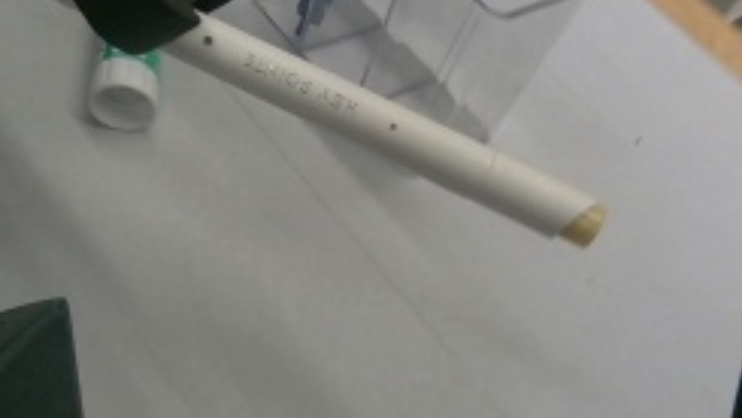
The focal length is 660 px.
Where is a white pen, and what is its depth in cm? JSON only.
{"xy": [371, 116], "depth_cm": 14.9}
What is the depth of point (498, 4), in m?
0.281
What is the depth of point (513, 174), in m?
0.148
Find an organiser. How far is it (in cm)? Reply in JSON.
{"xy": [446, 10], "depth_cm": 22.9}
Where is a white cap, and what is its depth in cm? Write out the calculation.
Location: (119, 89)
Endpoints: (89, 82), (157, 93)
Span in pixels = sqrt((157 - 89)^2 + (93 - 82)^2) = 69 px
Actual span: about 2.5 cm
Depth = focal length * actual span / span in pixels = 660 * 2.5 / 69 = 23.9 cm
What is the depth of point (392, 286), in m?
0.257
